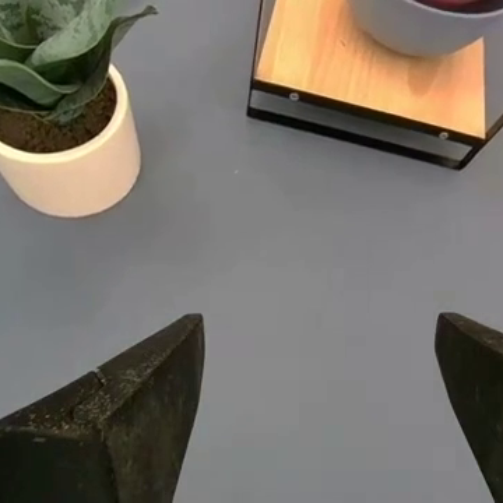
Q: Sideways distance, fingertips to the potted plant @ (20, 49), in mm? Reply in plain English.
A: In the left-right direction, the potted plant @ (20, 49) is displaced from the claw by 127 mm left.
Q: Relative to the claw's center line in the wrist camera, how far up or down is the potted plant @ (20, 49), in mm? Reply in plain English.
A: The gripper's vertical error to the potted plant @ (20, 49), expressed in its own frame, is 74 mm up.
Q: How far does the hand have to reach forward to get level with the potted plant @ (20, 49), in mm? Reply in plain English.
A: The fingertips would draw even with the potted plant @ (20, 49) after a forward move of 122 mm.
